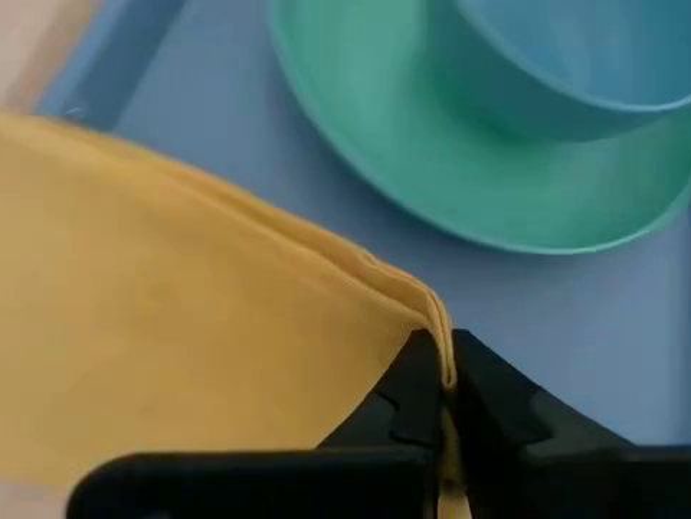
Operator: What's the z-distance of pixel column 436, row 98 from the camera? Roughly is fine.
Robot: about 256 millimetres
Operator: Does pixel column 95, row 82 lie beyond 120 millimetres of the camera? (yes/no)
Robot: yes
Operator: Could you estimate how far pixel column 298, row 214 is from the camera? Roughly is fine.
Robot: about 229 millimetres
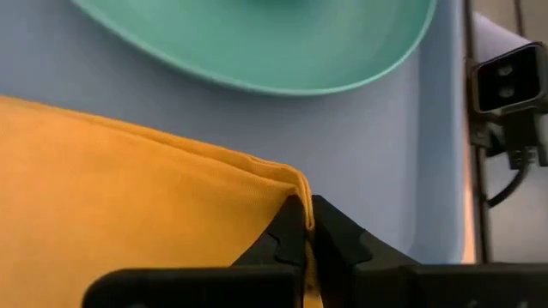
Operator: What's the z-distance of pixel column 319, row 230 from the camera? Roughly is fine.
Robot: about 82 millimetres
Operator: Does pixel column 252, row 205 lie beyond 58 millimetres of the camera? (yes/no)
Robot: yes
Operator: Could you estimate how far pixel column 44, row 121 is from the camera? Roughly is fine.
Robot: about 115 millimetres
